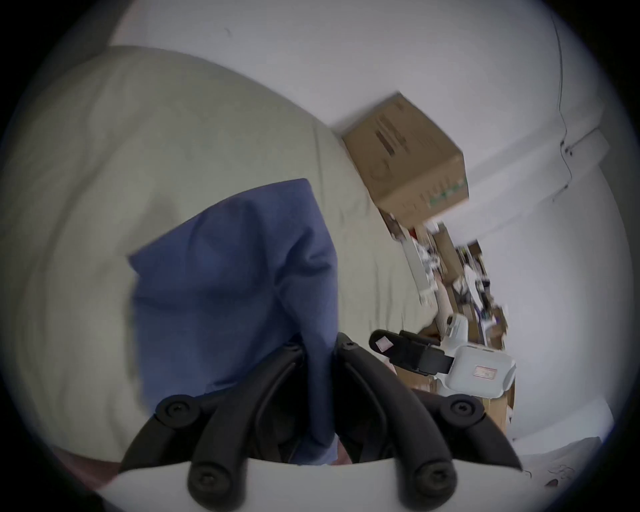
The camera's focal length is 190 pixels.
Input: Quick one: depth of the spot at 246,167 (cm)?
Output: 34.1
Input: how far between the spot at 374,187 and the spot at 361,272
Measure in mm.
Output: 566
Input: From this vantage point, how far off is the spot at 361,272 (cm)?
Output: 48.2
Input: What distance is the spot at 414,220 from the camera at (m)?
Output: 1.096
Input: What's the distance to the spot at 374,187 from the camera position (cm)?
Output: 86.8
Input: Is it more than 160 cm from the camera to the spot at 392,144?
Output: no
